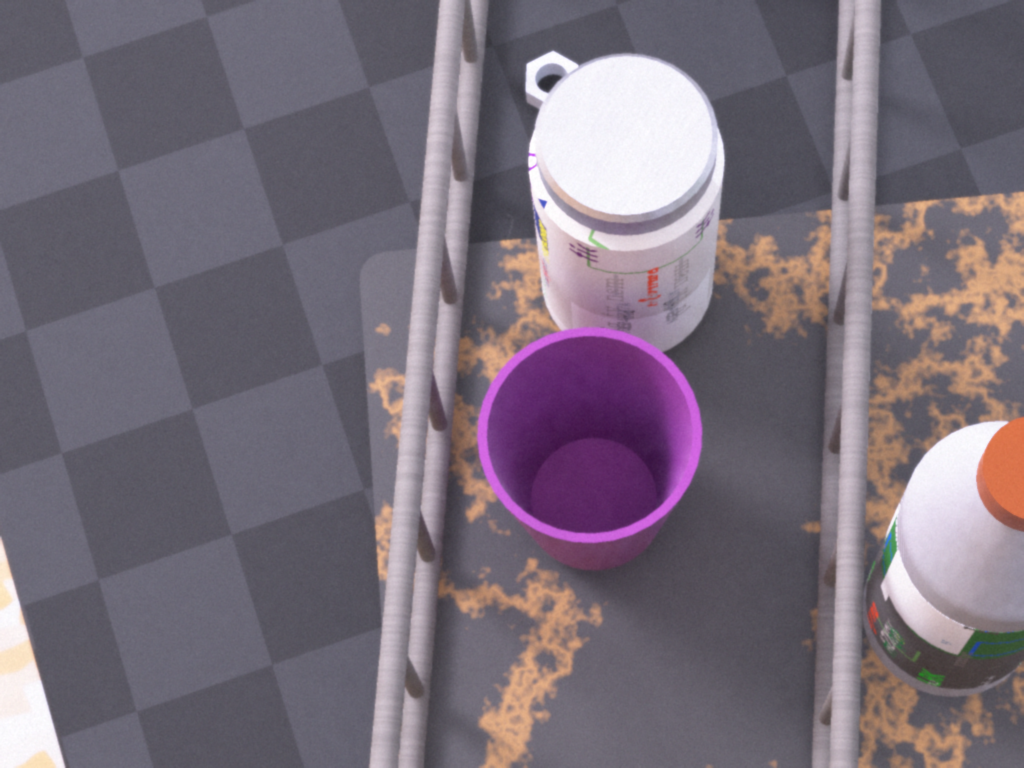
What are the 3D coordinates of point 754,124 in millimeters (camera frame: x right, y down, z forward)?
(92, -98, 878)

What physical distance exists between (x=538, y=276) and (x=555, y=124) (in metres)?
0.14

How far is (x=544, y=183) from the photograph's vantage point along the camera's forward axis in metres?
0.73

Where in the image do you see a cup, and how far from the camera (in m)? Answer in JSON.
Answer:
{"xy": [590, 443], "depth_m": 0.838}

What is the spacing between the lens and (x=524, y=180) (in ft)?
2.88

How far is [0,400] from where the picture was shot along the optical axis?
0.86 metres

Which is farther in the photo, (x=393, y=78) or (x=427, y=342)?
(x=393, y=78)

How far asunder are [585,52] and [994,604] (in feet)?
1.01

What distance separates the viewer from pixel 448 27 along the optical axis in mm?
794

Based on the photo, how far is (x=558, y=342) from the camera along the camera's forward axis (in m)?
0.76

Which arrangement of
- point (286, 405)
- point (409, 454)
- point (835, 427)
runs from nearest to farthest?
1. point (409, 454)
2. point (835, 427)
3. point (286, 405)

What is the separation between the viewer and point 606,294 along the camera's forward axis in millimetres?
780

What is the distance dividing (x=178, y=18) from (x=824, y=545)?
323 millimetres

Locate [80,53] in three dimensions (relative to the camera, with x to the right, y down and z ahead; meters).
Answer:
(-0.167, -0.128, 0.902)

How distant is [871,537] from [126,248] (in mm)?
297

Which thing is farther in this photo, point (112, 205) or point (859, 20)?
point (112, 205)

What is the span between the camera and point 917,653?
0.76 metres

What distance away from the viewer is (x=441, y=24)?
0.80 metres
